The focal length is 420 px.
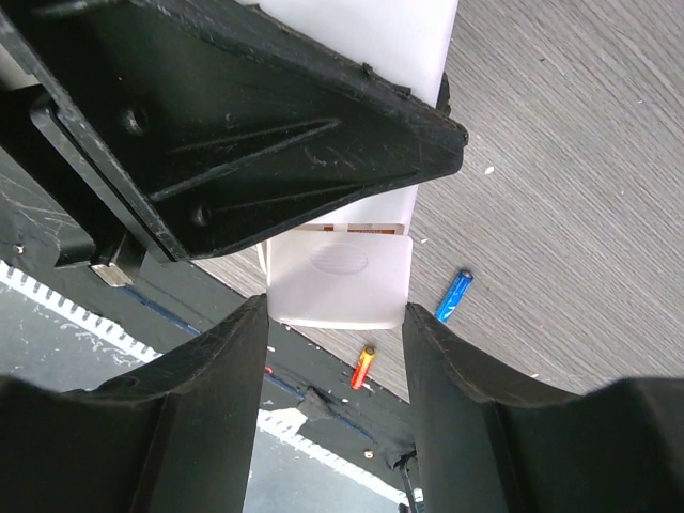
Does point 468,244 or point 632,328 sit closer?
point 468,244

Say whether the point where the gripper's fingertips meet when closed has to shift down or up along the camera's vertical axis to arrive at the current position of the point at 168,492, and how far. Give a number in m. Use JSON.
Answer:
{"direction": "down", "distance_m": 0.019}

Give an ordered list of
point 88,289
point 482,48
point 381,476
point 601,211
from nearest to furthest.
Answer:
point 482,48 < point 601,211 < point 88,289 < point 381,476

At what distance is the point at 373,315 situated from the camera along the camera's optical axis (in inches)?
5.54

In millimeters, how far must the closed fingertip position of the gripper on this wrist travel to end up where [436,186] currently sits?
142

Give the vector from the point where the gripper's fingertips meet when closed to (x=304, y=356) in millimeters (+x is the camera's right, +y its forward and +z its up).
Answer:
(-31, 204, -67)

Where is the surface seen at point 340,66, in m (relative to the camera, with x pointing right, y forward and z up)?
(-0.001, 0.092, 0.042)

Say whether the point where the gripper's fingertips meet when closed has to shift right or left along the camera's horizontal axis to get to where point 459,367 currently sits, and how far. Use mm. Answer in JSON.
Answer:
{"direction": "right", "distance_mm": 26}

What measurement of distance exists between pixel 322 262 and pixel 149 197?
0.060m

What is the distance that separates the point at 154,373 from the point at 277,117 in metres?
0.059

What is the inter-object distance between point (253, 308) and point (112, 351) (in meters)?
0.311

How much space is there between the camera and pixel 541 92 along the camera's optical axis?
0.227 meters

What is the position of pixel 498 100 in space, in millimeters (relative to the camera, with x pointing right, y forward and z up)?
(86, 231, 86)

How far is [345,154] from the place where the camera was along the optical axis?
102mm

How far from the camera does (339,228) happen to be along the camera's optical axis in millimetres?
138

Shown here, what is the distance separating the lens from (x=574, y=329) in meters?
0.311

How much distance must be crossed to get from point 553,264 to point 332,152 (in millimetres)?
235

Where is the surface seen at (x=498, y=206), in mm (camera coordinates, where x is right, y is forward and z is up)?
(98, 265, 31)

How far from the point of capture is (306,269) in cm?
14.0

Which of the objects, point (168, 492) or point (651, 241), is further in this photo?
point (651, 241)

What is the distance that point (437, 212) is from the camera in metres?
0.271

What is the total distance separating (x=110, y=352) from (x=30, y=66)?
357 millimetres

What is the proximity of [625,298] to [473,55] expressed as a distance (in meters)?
0.202

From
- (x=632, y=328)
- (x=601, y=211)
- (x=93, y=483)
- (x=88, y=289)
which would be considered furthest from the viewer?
(x=88, y=289)

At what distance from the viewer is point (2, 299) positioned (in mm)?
351

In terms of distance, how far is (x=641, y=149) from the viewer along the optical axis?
23.7cm

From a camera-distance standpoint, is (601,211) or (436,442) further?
(601,211)
